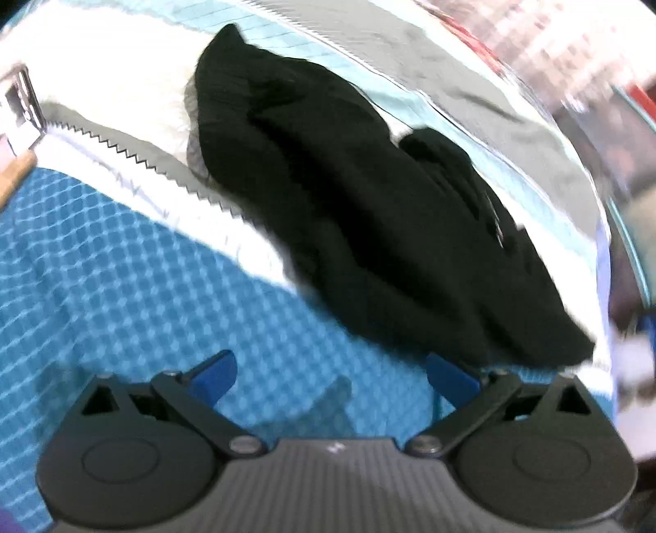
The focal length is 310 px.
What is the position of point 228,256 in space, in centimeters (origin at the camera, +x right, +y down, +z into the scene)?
(-6.9, -1.5, 18.8)

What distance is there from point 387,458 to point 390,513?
0.015 metres

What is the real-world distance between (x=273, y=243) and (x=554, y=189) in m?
0.690

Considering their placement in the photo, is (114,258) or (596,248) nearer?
(114,258)

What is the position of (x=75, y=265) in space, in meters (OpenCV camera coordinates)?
(-0.153, -0.008, 0.129)

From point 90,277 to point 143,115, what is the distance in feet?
0.490

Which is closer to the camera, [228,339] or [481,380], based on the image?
[481,380]

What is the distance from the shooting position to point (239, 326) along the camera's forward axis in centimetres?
17.5

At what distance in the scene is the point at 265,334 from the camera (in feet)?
0.597

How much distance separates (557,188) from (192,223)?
0.759m

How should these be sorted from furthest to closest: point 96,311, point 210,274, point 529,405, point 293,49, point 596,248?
point 596,248
point 293,49
point 210,274
point 96,311
point 529,405

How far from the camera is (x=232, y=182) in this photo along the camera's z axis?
0.655 feet

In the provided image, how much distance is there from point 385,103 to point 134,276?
0.400 meters

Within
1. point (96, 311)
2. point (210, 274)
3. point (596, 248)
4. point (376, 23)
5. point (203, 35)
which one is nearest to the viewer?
point (96, 311)

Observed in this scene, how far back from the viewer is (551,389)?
0.072 meters

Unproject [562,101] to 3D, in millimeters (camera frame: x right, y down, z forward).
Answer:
(1004, -791, 891)

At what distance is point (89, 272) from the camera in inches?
5.28

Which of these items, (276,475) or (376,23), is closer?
(276,475)

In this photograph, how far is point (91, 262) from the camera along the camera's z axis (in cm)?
13.6

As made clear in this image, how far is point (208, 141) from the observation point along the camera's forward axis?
19.2 centimetres

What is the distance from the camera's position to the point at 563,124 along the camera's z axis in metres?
0.925

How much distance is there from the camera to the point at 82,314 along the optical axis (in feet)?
0.408

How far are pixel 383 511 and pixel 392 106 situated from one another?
470 millimetres
